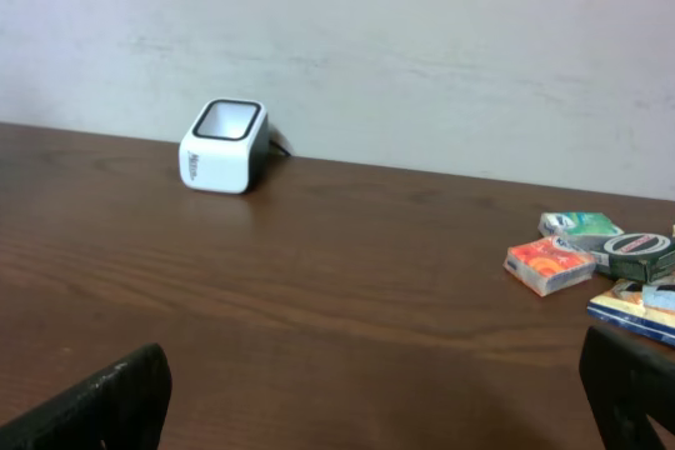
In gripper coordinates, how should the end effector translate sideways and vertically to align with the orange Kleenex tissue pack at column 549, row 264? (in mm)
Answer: 172 millimeters right and 121 millimeters down
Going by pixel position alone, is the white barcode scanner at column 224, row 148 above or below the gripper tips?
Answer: Above
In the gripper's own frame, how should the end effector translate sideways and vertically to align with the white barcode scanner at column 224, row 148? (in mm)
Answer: 169 millimeters left and 47 millimeters down
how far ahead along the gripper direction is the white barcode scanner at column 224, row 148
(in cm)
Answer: Approximately 40 centimeters
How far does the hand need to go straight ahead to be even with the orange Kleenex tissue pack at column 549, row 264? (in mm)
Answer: Approximately 259 millimeters
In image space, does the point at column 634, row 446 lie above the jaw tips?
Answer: No
